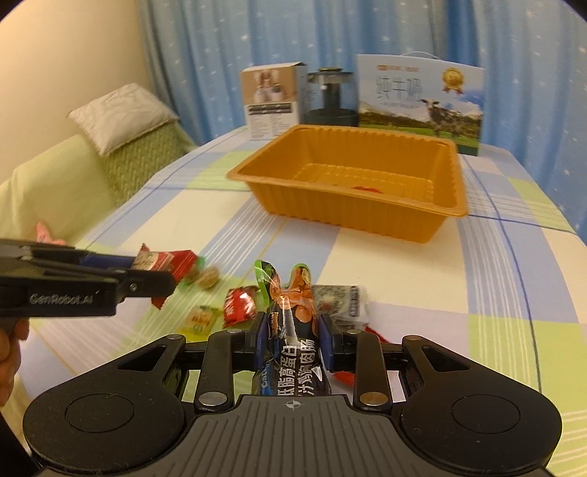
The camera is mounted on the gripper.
Determine whether point <172, 196> is positioned farther from the camera than point <248, 84>.
No.
Which one is more in the foreground, point <425, 117> or point <99, 70>? Tell me briefly.
Weighing point <425, 117> against point <99, 70> for camera distance, the nearer is point <425, 117>.
Give an estimate of the distance between point <99, 70> and point <172, 196>. [inches] Tell me briefly.
The segment joining point <99, 70> and point <172, 196> has a length of 52.6 inches.
Calculate the distance from point <336, 337> to point <425, 117>. [inches] Tell me briefly.
Taking depth into account, point <336, 337> and point <425, 117> are 21.9 inches apart.
Next: point <126, 239> or point <336, 337>, which is closer to the camera? Tell me briefly.
Between point <126, 239> and point <336, 337>, the one more in the foreground is point <336, 337>.
Using depth, how far is point <248, 84> from point <477, 291> (inches)? Tell me briefly.
Between point <248, 84> and point <477, 291>, the distance is 24.1 inches.
